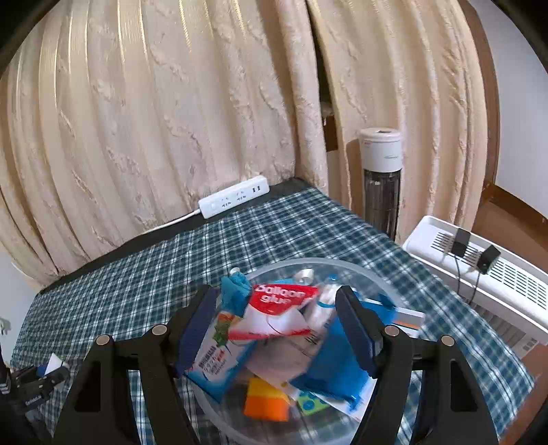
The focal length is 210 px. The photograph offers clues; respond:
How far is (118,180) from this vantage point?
0.412 meters

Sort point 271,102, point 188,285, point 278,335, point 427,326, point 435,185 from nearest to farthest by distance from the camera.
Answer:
point 278,335, point 427,326, point 188,285, point 271,102, point 435,185

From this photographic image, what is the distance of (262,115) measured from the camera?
46.6 centimetres

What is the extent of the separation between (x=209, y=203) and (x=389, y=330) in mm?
494

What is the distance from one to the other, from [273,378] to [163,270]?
12.79 inches

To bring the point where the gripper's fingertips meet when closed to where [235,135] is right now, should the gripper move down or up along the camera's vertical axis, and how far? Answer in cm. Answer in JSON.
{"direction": "up", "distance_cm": 26.6}

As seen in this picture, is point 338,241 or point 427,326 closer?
point 427,326

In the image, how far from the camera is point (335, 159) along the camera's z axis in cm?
53.2

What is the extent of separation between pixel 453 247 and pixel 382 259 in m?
0.289

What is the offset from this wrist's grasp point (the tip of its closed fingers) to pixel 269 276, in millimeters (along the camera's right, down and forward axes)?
(-7, 20, 138)

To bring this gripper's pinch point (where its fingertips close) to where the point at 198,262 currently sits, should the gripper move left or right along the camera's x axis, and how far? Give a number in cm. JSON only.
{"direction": "left", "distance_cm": 14.0}

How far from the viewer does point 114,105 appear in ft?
1.044

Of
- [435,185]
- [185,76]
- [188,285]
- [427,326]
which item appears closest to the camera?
[427,326]

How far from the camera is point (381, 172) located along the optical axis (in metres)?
0.476

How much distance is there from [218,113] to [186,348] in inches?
19.37

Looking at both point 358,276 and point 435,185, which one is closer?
point 358,276

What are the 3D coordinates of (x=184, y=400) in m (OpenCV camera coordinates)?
(-0.099, 0.188, 0.163)

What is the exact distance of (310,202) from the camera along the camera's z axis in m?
0.457

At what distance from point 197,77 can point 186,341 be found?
1.682ft

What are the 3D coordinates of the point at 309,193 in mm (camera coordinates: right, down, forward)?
(83, -89, 490)

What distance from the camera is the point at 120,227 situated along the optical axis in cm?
48.6

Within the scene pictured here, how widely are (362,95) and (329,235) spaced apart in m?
0.446

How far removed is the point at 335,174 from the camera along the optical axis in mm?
555

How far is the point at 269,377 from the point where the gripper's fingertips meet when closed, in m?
0.084

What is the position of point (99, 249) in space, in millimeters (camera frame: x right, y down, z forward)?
(-542, 55, 489)

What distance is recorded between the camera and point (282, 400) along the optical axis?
0.434 ft

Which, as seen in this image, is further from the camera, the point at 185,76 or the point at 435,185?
the point at 435,185
